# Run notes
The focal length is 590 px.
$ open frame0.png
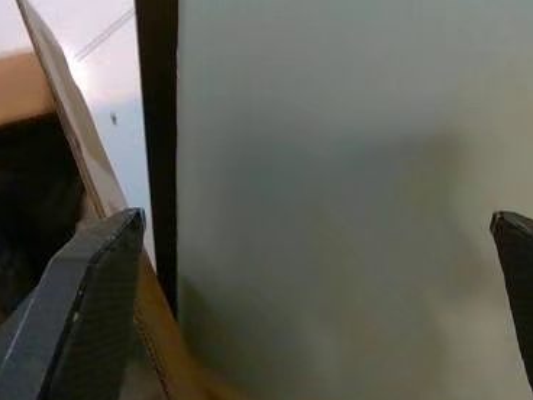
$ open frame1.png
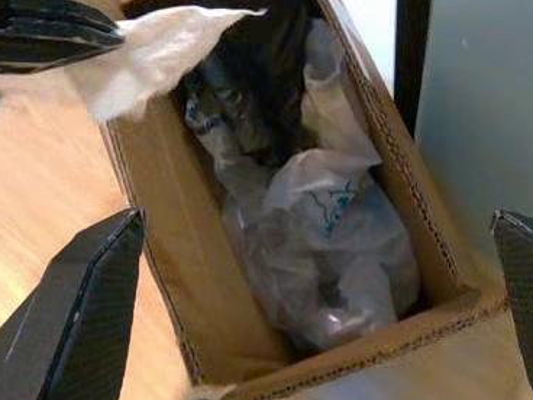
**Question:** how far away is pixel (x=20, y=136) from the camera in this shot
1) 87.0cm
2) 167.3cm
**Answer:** 1

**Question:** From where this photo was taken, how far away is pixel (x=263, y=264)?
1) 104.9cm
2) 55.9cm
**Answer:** 2

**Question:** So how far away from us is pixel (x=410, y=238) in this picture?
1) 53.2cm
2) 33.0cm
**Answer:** 1

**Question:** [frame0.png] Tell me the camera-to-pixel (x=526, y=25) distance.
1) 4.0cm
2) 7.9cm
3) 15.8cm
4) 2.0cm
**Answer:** 3

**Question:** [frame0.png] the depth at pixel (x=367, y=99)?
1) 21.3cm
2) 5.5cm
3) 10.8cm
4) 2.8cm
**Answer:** 1

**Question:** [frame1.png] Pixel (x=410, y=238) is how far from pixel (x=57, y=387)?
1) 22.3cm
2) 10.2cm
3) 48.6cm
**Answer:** 3

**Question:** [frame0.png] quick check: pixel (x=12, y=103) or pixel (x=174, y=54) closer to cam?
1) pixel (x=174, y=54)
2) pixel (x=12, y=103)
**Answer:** 1

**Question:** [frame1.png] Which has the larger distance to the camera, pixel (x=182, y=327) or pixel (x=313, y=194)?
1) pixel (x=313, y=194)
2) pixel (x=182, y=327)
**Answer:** 1

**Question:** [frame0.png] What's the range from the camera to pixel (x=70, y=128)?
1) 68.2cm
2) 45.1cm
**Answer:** 2

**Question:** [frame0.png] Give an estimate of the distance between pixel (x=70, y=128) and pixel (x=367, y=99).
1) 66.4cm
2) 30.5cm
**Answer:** 2

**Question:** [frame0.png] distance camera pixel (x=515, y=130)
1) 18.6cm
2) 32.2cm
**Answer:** 1

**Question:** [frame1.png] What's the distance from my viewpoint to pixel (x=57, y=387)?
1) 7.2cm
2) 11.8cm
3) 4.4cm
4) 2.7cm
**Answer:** 1

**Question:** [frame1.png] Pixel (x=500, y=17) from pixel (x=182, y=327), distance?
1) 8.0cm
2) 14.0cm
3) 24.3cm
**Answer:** 3

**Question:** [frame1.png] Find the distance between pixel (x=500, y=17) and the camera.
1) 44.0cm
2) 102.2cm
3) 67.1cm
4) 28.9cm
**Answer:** 4

